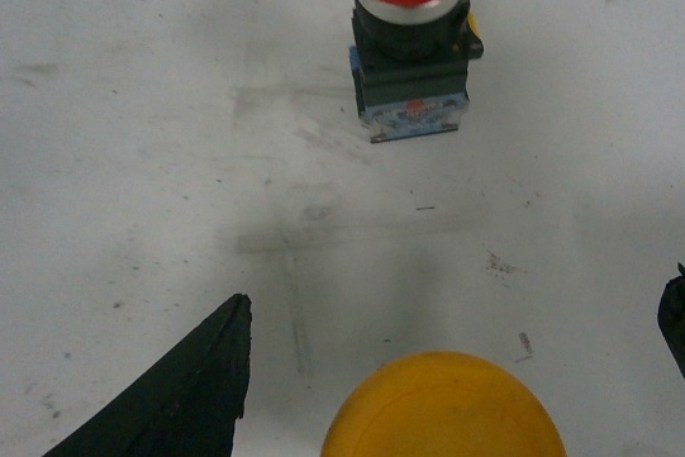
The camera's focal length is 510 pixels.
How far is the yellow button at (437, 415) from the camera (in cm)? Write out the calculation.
True size ~ 3.3 cm
Edge pixels: (336, 415), (548, 415)
Size in the image = 548 - 336 = 212 px
Distance from the camera = focal length * true size / size in the image = 510 * 3.3 / 212 = 7.9 cm
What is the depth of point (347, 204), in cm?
17.0
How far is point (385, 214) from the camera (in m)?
0.168
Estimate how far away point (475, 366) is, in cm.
7.8
